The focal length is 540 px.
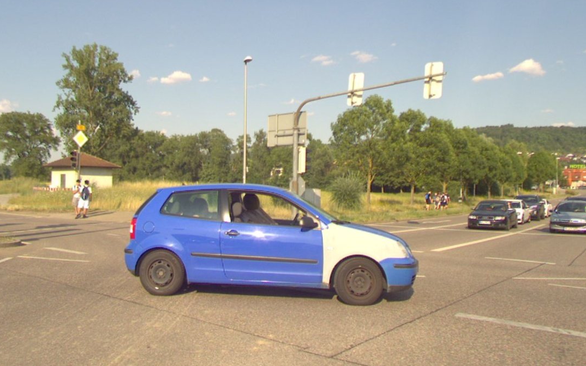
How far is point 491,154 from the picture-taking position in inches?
2669

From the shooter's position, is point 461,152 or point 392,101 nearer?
point 392,101

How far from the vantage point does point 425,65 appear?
21434 millimetres

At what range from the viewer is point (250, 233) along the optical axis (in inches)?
260

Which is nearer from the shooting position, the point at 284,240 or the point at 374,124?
the point at 284,240

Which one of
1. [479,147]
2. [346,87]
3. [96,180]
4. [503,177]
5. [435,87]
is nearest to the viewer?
[435,87]

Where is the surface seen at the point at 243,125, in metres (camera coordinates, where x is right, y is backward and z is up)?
(-2.47, -26.79, 2.77)

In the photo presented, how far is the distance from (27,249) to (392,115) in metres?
34.6

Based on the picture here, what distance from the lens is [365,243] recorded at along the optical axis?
6738mm

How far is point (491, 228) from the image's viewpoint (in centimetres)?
2621

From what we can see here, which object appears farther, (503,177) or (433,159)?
(503,177)

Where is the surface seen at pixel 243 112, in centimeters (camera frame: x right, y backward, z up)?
(-247, -2675, 339)

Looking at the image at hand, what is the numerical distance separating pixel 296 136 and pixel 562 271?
50.7 ft

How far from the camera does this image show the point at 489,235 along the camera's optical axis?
22.8 m

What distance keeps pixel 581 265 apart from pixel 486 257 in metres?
1.88

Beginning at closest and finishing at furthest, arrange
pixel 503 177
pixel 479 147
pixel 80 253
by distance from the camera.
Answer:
pixel 80 253 < pixel 479 147 < pixel 503 177

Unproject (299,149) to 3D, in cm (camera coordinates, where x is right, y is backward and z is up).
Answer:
(29, -2539, 152)

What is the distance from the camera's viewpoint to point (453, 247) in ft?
51.7

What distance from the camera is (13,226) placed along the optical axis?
19.2 meters

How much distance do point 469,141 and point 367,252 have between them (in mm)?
58683

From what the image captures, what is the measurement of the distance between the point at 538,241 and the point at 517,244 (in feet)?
7.86

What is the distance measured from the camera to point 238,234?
21.7 feet

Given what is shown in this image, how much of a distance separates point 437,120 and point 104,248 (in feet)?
144
